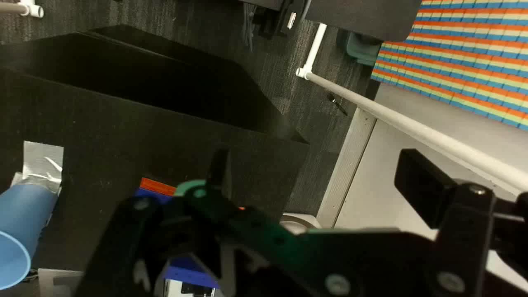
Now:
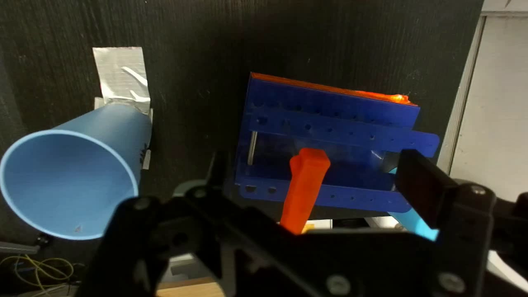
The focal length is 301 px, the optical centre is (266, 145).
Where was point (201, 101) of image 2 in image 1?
[101, 188]
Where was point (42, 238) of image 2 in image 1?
out of view
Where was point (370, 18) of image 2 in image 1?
[230, 160]
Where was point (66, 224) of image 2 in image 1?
out of view
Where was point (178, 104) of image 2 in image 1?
[83, 187]
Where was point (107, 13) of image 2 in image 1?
[42, 123]
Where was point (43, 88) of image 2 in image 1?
out of view
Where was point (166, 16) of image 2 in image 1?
[87, 133]
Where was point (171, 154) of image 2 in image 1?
[68, 218]
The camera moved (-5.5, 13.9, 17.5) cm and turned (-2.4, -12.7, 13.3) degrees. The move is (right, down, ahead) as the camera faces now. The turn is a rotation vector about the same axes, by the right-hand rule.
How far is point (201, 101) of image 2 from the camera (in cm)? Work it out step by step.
Same point in image 1: (101, 188)
Lens distortion: small
Corrected for the turn = (101, 188) rotated by (2.4, 12.7, -13.3) degrees = (191, 198)
Disparity in y = 198 - 101 = 97 px
Pixels from centre = 198 - 145 = 53 px
Depth = (focal length * move down - pixels from centre * move ahead) / disparity = (301 * 13.9 - 53 * 17.5) / 97 = (4183.9 - 927.5) / 97 = 3256.4 / 97 = 33.6 cm
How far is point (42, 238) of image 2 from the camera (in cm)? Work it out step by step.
Same point in image 1: out of view, so can't triangulate
Depth by eye ~ 148.9 cm
